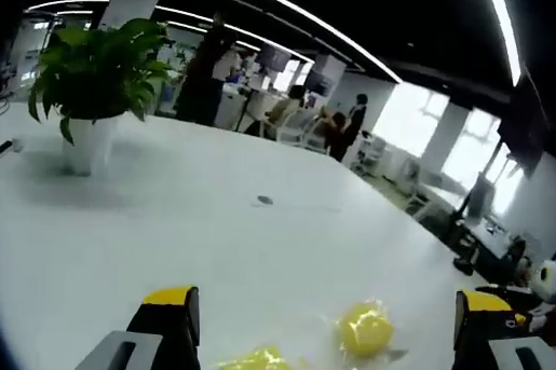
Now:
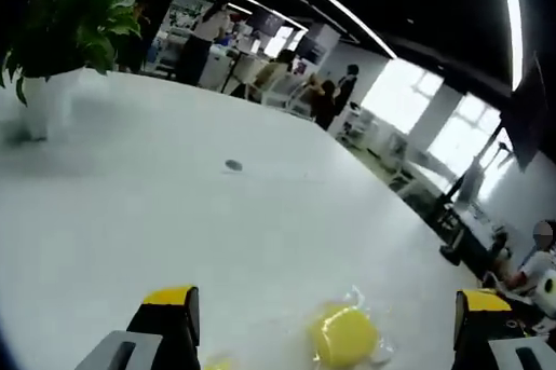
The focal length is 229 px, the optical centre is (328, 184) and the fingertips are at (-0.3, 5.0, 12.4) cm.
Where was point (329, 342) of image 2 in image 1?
[356, 333]
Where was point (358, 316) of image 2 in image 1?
[380, 313]
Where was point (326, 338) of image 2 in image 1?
[354, 330]
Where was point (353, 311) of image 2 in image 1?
[375, 309]
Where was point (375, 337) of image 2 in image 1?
[392, 329]
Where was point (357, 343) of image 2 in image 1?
[379, 334]
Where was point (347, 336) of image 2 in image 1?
[371, 328]
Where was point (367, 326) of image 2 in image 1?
[386, 321]
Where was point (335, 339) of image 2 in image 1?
[361, 331]
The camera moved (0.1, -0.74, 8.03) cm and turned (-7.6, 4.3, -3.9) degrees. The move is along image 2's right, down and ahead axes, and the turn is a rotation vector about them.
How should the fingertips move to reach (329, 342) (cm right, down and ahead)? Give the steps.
Match in image 1: (356, 333)
Lens distortion: significant, but it mostly cancels in the depth
Without the rotation = (356, 333) rotated by (7.6, -4.3, 3.9) degrees = (329, 293)
Disparity in y = 293 − 342 = -49 px
Pixels from centre = 293 − 184 = 109 px
Depth = (focal length × move down − pixels from centre × move ahead) / disparity = (229 × (-0.74) − 109 × 8.03) / (-49) = (-169.46 − 875.27) / (-49) = -1044.73 / (-49) = 21.3 cm
Right of the camera ≈ 0.2 cm
Down from the camera ≈ 17.8 cm
From the fingertips = (right, down, depth) − fingertips = (0.2, 17.8, 21.3) − (-0.3, 5.0, 12.4) = (0.5, 12.8, 8.9) cm
Between the fingers? no
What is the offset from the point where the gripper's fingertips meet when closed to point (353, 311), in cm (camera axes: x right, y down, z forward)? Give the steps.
Match in image 1: (375, 309)
Lens distortion: too large to triangulate
Estimated depth ≈ 25.6 cm
Right of the camera ≈ 3.2 cm
Down from the camera ≈ 16.0 cm
From the fingertips = (right, down, depth) − fingertips = (3.2, 16.0, 25.6) − (-0.3, 5.0, 12.4) = (3.5, 11.0, 13.2) cm
Between the fingers? no
